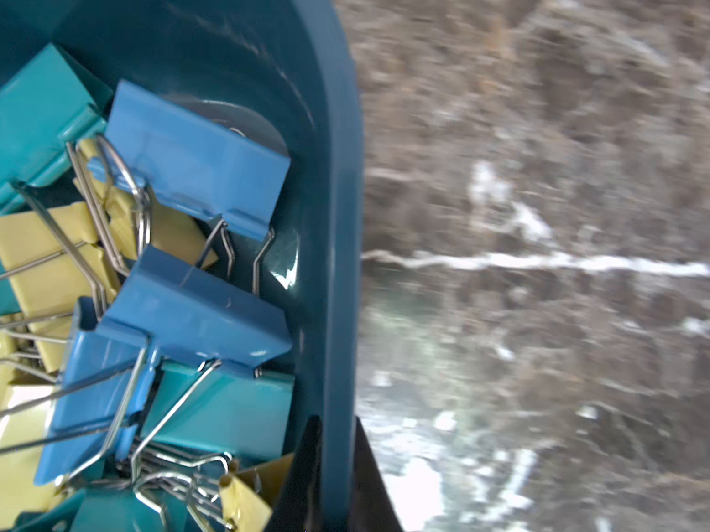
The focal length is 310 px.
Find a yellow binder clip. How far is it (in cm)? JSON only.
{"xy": [47, 287], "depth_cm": 10.4}
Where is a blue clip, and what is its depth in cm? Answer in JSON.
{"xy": [211, 173], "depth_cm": 10.2}
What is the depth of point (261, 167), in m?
0.104
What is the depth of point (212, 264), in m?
0.123
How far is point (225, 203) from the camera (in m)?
0.104
